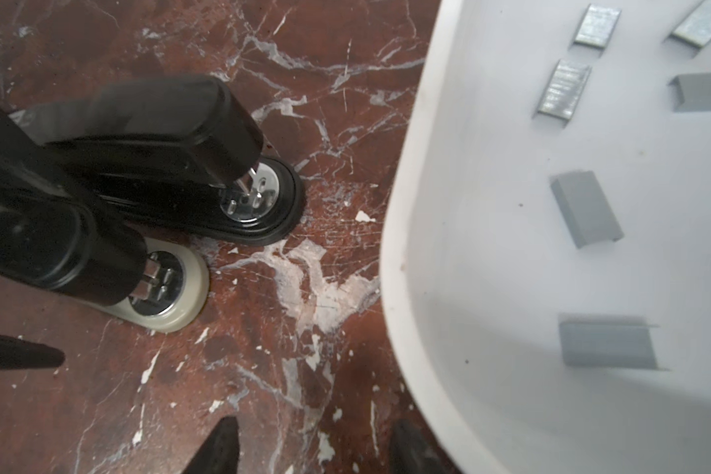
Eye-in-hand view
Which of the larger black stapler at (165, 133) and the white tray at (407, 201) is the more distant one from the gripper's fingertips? the larger black stapler
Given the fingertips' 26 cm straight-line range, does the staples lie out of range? no
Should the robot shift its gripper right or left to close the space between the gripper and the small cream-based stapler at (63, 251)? left
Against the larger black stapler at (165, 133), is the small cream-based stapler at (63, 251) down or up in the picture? down
